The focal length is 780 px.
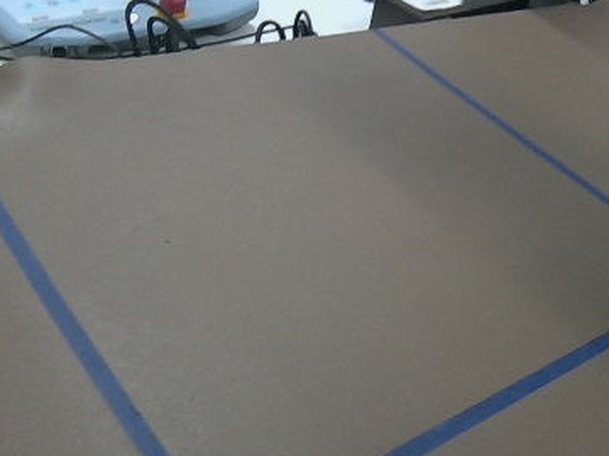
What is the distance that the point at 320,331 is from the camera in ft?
1.410

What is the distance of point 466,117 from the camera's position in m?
0.653

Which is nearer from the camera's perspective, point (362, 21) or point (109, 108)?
point (109, 108)

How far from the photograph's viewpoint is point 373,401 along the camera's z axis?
0.397 metres

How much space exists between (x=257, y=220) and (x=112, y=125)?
0.441 ft

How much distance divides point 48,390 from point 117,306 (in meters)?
0.062

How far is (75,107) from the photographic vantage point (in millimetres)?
565

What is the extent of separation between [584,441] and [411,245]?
0.164 m

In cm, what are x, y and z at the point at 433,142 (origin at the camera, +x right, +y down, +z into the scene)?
(10.2, -6.7, 61.1)

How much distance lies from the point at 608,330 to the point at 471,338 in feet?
0.306

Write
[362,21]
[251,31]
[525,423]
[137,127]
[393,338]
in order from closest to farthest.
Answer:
[525,423], [393,338], [137,127], [251,31], [362,21]

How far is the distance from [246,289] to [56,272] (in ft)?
0.331

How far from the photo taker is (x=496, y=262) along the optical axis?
0.503 metres

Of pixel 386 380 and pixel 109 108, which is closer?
pixel 386 380

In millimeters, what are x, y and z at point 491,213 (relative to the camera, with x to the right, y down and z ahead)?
(132, -10, 546)

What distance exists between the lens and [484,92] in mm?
695

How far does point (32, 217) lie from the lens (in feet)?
1.536

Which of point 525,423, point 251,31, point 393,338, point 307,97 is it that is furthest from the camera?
point 251,31

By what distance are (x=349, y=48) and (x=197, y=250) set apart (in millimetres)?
326

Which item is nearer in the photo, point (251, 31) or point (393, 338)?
point (393, 338)

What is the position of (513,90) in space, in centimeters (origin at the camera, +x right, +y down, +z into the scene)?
(19.2, -12.7, 70.9)

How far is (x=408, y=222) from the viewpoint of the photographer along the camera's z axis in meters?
0.523

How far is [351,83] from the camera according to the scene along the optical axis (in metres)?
0.666
